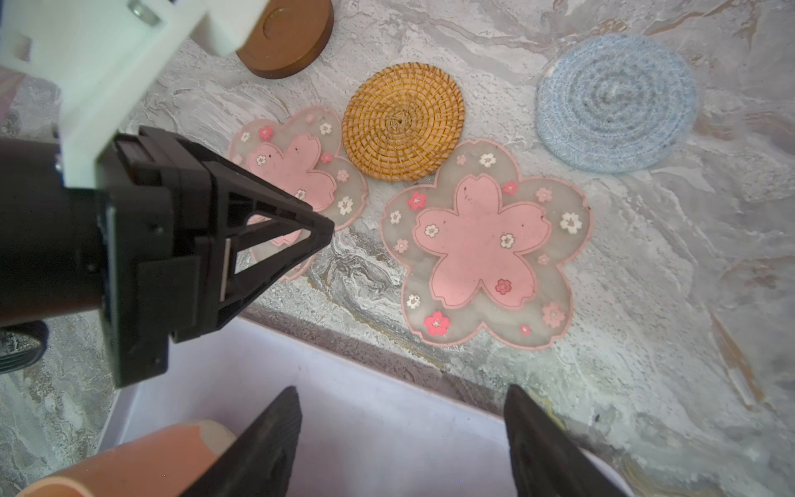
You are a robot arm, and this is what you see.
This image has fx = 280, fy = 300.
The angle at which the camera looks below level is 74°.
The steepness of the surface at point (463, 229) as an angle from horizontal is 1°.
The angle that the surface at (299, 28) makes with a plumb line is 87°.
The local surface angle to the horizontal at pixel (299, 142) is 1°.
